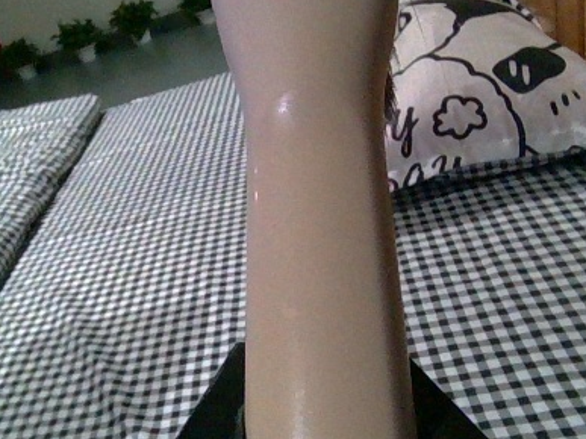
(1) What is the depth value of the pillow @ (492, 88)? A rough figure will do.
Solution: Estimated at 32 inches.
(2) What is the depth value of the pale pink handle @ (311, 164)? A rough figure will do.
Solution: Estimated at 4 inches.
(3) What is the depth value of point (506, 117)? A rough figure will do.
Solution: Estimated at 31 inches.
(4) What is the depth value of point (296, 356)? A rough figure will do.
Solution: Estimated at 3 inches.
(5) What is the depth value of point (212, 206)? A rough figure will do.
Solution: Estimated at 41 inches.
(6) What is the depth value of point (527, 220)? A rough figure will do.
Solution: Estimated at 31 inches.
